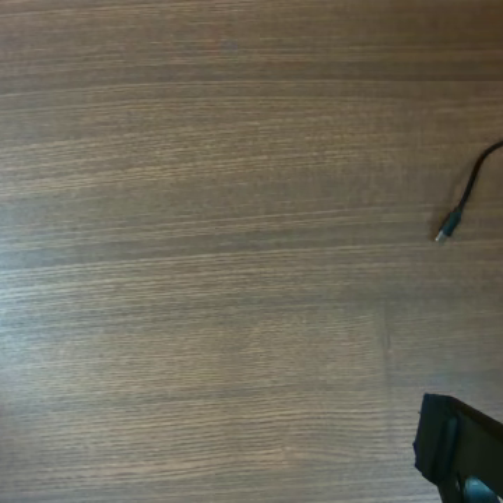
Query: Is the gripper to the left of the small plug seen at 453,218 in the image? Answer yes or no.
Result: Yes.
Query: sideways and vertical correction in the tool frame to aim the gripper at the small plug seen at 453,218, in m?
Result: Go 0.171 m to the right and 0.041 m down.
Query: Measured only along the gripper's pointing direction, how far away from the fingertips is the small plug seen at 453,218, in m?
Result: 0.230 m from the fingertips.
